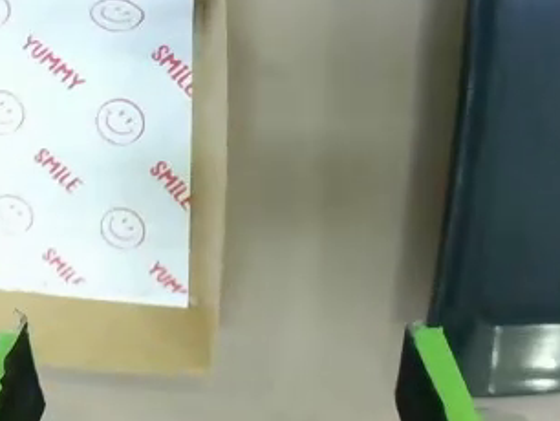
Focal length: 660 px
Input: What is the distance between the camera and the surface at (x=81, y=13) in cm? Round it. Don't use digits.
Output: Twenty centimetres.
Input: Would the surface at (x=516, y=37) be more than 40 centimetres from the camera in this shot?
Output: No.
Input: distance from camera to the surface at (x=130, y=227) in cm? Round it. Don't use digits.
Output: Twenty-five centimetres.
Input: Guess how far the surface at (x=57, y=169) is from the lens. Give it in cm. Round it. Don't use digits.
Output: Twenty-four centimetres.
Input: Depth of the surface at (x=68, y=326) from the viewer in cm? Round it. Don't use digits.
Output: Twenty-six centimetres.
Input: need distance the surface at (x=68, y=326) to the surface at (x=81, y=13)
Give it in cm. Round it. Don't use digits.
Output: Thirteen centimetres.
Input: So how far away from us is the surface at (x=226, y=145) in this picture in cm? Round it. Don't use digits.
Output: Twenty-four centimetres.
